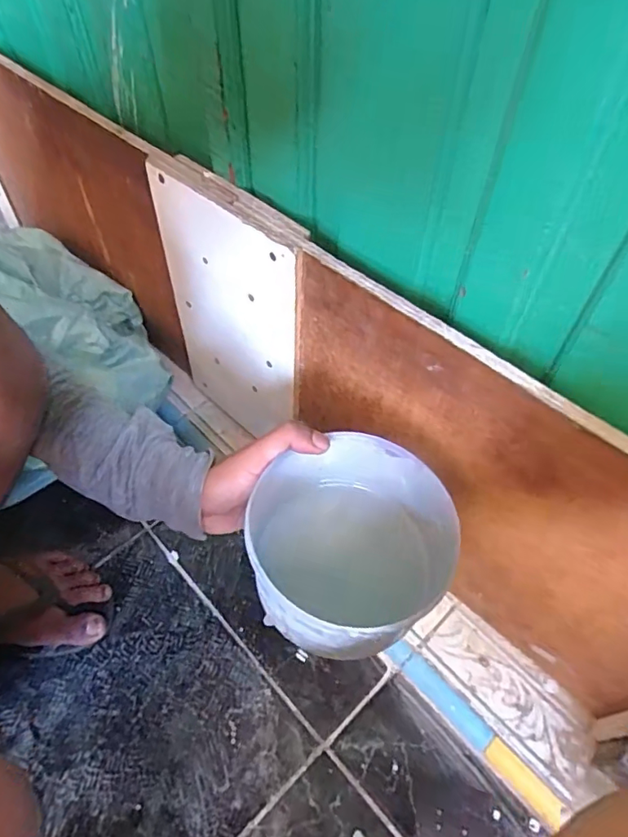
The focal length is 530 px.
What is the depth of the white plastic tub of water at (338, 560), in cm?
38.1
